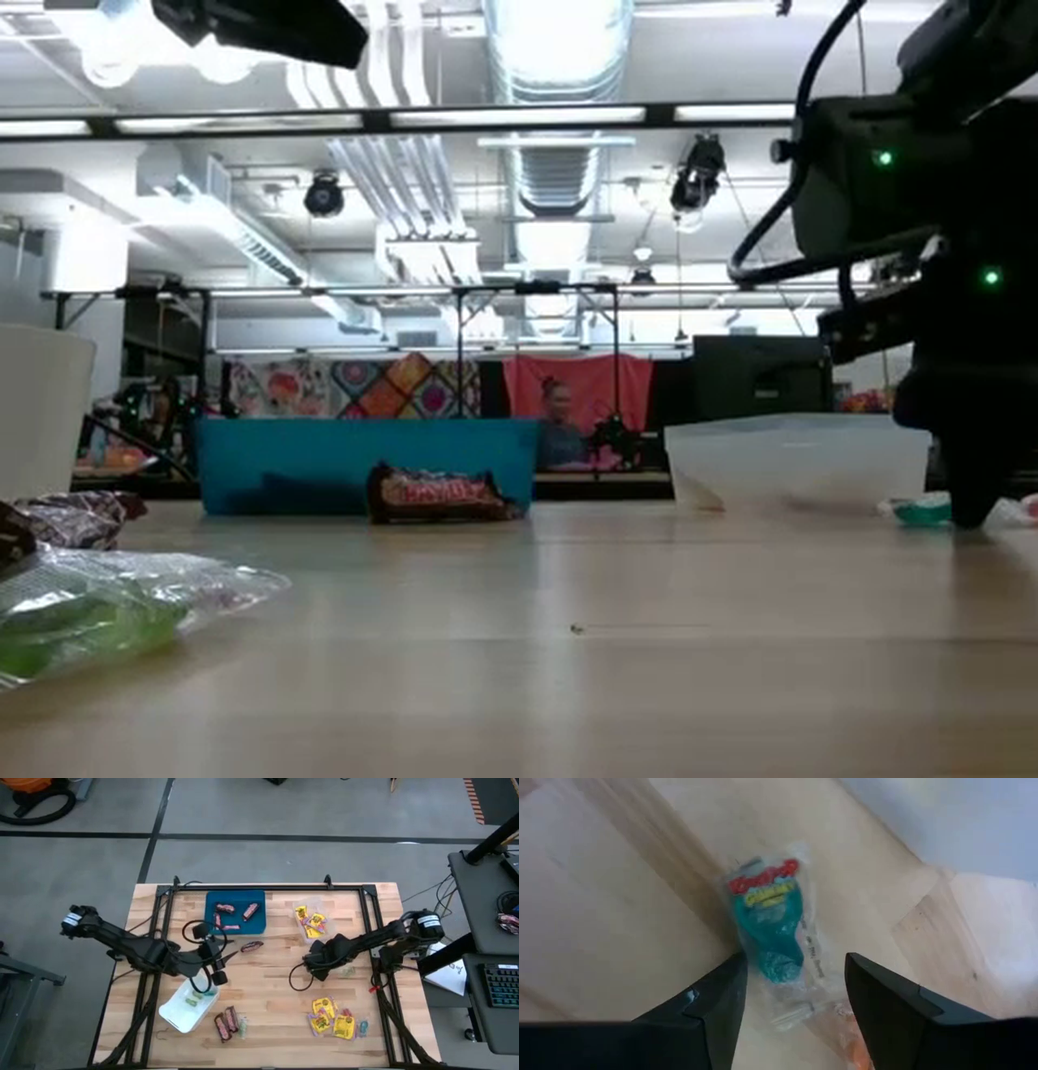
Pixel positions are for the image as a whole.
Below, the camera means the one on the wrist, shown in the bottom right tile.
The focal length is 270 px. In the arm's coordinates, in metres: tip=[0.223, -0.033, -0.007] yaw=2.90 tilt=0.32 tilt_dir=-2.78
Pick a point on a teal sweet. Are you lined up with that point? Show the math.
Teal sweet: pixel (771, 932)
Where the gripper would land: (803, 967)
Error right in the picture: about -0.014 m
Error up in the picture: about 0.016 m
Picture right, in the arm's axes = (cos(yaw), sin(yaw)) = (cos(2.90), sin(2.90)) = (-0.971, 0.239)
Picture up, in the arm's axes = (-sin(yaw), cos(yaw)) = (-0.239, -0.971)
Move = error right * picture right + error up * picture up = -0.014 * (-0.971, 0.239) + 0.016 * (-0.239, -0.971) = (0.010, -0.019) m
Target = tip + move = (0.223, -0.033) + (0.010, -0.019) = (0.233, -0.052) m
Length of the move = sqrt(0.010^2 + (-0.019)^2) = 0.021 m
Lined up (within 0.02 m)? 0.021 >= 0.02, so no
